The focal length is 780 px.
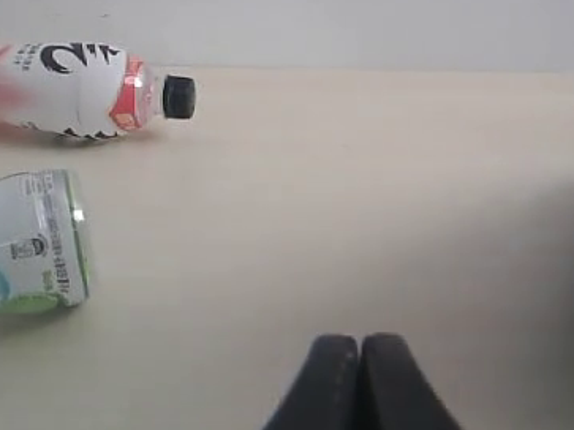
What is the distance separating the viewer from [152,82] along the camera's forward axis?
1.803 ft

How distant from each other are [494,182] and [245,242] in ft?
0.605

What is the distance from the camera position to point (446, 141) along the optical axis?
58.3cm

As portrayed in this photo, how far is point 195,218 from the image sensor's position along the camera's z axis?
1.606 feet

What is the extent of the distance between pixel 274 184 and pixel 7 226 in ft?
0.662

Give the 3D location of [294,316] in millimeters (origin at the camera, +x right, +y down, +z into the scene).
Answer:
(4, 54, 415)

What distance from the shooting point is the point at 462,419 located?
35.6 centimetres

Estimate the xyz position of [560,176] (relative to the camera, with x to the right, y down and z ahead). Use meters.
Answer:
(0.194, -0.027, 0.541)

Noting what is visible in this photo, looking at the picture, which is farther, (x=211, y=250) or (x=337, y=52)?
(x=337, y=52)

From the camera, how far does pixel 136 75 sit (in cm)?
54.1

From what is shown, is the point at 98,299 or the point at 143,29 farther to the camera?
the point at 143,29

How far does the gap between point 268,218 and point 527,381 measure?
7.46 inches

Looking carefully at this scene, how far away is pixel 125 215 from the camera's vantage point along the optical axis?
1.613 feet

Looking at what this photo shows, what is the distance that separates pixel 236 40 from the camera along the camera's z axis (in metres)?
0.678

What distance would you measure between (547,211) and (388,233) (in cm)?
11.3

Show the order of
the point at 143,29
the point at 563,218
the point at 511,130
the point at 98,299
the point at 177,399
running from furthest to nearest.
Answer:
the point at 143,29, the point at 511,130, the point at 563,218, the point at 98,299, the point at 177,399

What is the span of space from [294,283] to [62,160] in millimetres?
206

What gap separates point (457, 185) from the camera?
0.528 m

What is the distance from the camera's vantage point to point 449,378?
0.377 meters

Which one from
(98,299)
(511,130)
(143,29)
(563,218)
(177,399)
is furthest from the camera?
(143,29)

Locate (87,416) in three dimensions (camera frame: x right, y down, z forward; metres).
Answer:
(-0.087, 0.088, 0.359)

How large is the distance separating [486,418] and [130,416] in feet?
0.525

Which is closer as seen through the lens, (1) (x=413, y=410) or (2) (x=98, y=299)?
(1) (x=413, y=410)
